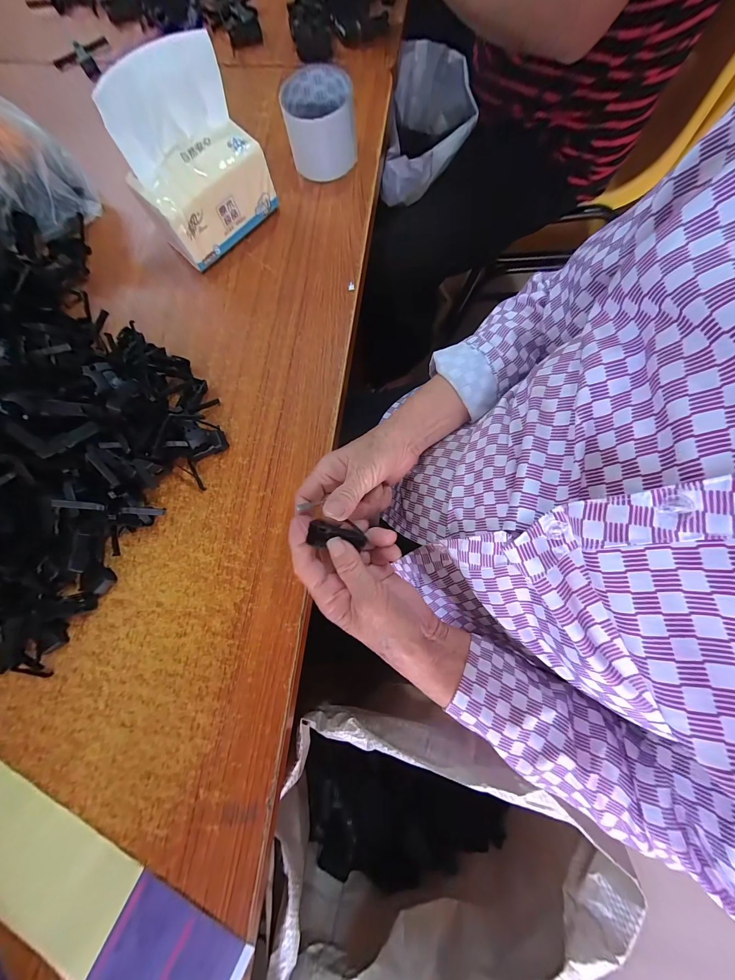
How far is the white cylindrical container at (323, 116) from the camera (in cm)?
39.6
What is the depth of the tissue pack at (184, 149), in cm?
34.9
